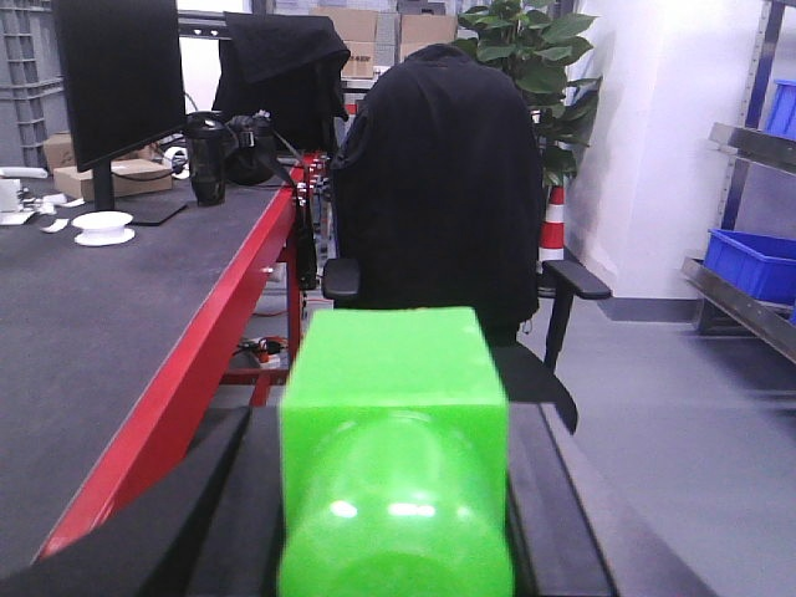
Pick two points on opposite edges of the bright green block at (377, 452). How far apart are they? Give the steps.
Actual size ~ 3.1 cm
Endpoints: (281, 452), (506, 452)
Size in the image = 506 - 281 = 225 px
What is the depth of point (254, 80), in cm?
209.4
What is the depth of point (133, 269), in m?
1.11
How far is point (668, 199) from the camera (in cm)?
266.1
